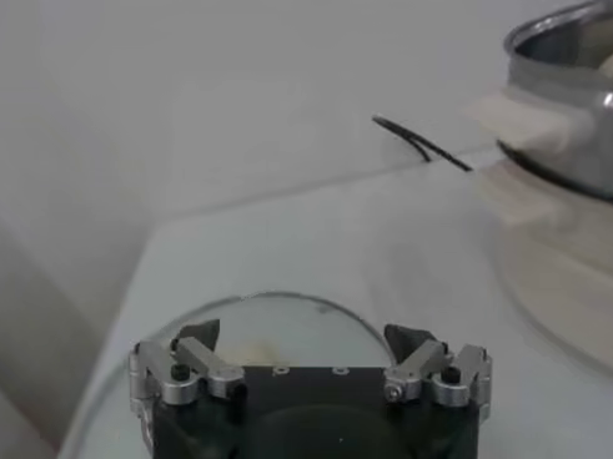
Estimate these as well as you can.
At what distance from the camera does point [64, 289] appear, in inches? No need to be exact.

Approximately 27 inches

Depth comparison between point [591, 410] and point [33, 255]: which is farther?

Point [33, 255]

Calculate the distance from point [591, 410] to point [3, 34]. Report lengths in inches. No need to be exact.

Approximately 28 inches

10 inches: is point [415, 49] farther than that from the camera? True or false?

True

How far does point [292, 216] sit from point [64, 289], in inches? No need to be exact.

Approximately 17 inches

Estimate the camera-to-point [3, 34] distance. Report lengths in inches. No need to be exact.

Approximately 19 inches

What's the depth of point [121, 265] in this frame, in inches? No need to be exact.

Approximately 27 inches

